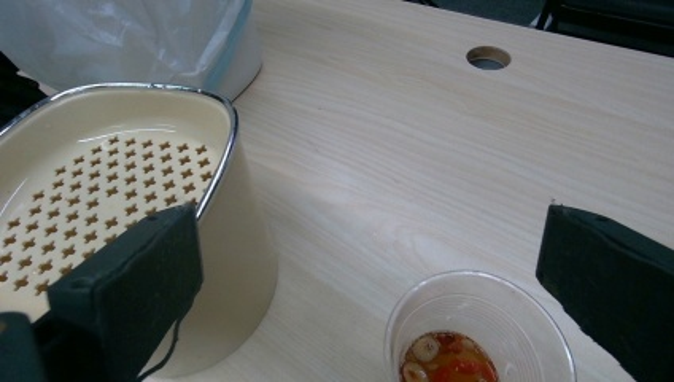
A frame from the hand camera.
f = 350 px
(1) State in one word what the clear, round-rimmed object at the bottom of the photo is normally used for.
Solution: Drinking
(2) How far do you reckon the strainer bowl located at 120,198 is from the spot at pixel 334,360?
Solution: 16.3 centimeters
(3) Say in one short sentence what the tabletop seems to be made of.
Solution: It seems to be made of pale wood or a wood-look laminate.
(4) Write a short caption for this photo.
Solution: Cream container and clear cup on a table
